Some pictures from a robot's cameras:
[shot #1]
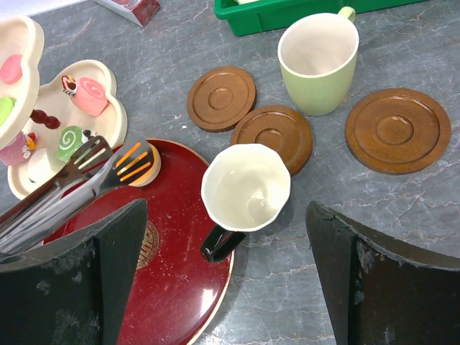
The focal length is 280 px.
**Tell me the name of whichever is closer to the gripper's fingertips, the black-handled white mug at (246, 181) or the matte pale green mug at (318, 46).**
black-handled white mug

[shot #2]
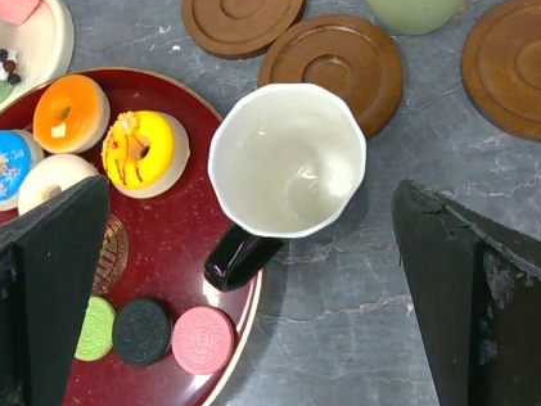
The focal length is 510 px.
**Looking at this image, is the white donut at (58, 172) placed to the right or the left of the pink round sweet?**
left

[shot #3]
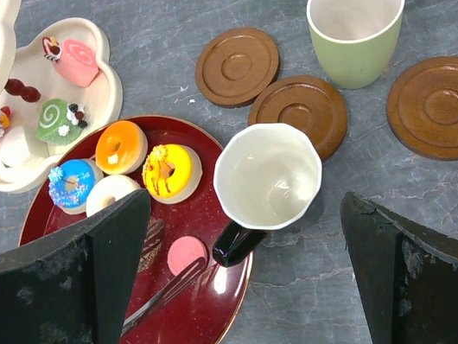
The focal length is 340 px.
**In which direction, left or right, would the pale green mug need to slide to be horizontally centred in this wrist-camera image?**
left

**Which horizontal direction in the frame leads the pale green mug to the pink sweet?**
left

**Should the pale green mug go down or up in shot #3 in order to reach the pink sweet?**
down

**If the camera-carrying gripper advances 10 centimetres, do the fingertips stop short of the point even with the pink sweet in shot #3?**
Yes

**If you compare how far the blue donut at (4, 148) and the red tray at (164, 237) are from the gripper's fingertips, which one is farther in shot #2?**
blue donut

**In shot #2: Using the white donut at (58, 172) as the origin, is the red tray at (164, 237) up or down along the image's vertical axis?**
down

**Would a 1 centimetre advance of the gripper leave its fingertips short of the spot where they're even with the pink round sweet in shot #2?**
Yes

